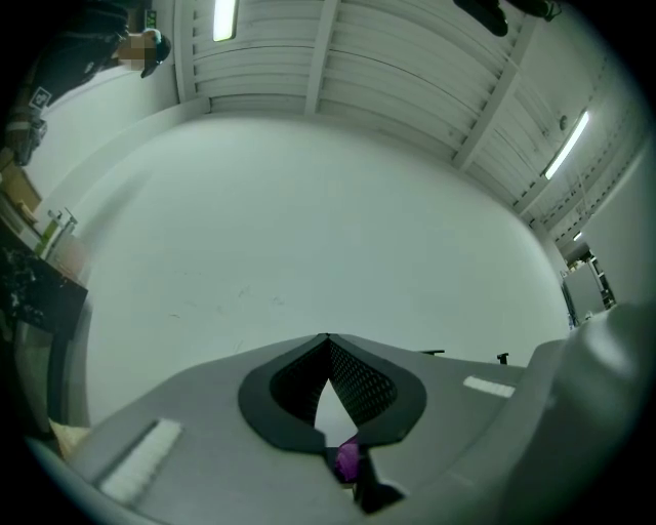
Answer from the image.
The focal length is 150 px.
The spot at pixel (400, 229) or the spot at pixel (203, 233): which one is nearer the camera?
the spot at pixel (203, 233)

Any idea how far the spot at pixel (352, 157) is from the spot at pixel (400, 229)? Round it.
50 cm

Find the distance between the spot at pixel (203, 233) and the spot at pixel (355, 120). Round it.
181 cm

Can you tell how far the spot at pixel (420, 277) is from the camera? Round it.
38 cm

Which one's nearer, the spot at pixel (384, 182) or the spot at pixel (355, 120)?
the spot at pixel (384, 182)

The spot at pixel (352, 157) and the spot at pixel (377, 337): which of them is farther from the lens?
the spot at pixel (352, 157)

